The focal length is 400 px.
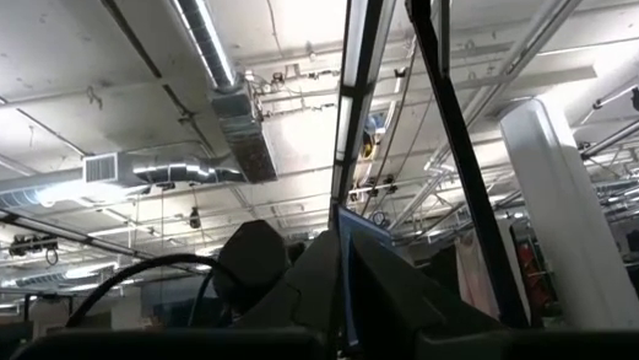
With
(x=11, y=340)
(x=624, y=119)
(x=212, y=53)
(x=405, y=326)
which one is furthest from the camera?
(x=624, y=119)

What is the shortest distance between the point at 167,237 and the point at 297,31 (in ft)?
12.49

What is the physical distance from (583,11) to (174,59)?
299.4cm

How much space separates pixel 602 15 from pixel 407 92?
5.029 feet

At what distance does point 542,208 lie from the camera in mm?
3637

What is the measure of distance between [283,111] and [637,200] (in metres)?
5.28

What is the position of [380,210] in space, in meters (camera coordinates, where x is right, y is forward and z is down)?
(0.816, 5.360, 0.411)

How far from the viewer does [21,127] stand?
2.94 m

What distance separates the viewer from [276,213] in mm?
5316

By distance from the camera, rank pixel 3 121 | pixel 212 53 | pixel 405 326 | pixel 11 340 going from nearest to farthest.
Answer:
pixel 405 326 → pixel 212 53 → pixel 3 121 → pixel 11 340

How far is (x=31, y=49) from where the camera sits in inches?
92.08

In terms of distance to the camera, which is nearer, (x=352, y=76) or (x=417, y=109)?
(x=352, y=76)

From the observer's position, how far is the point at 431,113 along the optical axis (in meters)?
3.80

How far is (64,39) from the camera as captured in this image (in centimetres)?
232.0

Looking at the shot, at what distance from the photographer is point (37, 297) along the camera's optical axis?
4.87 metres

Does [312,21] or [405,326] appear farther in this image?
[312,21]

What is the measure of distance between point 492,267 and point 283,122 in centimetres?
285.2

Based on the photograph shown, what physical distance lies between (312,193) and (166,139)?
2100mm

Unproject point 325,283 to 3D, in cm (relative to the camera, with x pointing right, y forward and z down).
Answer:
(0.1, 7.4, 1.9)

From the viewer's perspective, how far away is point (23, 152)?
3.25 metres

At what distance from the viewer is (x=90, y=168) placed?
3346 mm

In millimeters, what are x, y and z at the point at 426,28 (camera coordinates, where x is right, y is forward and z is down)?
(252, 943, -357)

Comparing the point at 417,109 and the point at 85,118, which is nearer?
the point at 85,118
